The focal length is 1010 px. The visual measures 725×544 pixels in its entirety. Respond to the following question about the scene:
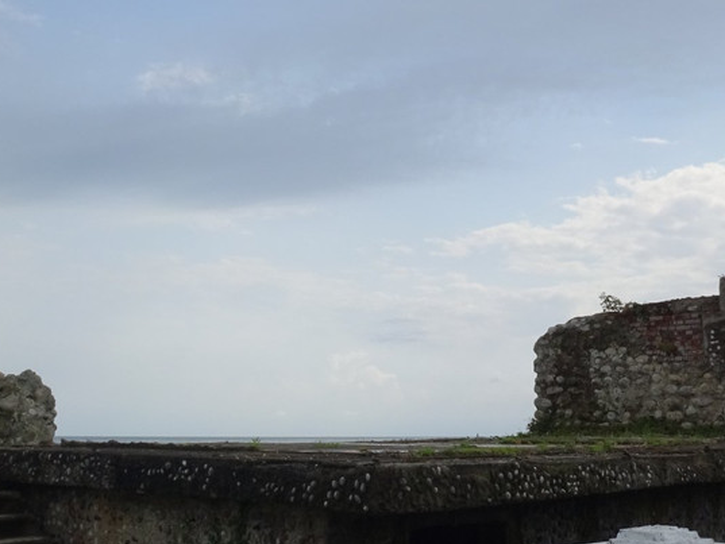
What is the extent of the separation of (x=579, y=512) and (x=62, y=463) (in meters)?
3.71

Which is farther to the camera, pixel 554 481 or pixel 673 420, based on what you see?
pixel 673 420

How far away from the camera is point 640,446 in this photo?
7820 mm

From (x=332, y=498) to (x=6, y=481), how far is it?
4195 mm

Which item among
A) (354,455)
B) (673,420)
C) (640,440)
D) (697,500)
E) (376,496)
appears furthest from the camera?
(673,420)

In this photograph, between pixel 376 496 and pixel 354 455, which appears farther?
pixel 354 455

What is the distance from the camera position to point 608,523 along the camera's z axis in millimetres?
6604

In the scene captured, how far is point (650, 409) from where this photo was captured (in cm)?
1250

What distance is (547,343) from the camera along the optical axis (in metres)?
13.7

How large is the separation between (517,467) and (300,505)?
1.23 metres

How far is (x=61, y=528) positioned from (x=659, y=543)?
5418mm

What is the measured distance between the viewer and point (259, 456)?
6.00 metres

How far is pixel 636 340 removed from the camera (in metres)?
12.8

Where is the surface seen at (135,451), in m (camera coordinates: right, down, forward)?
(-1.53, 1.23, 6.95)

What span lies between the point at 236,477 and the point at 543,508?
1.96 meters

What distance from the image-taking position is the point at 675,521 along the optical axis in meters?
7.17

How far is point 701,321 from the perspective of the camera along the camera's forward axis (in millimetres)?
12197

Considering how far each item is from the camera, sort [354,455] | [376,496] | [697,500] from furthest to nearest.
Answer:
[697,500], [354,455], [376,496]

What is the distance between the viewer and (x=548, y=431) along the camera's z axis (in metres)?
13.5

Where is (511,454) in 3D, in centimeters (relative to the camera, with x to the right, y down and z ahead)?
(99, 121, 656)

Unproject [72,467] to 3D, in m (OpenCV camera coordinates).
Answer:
(-2.04, 1.40, 7.30)

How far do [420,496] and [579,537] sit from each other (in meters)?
1.94
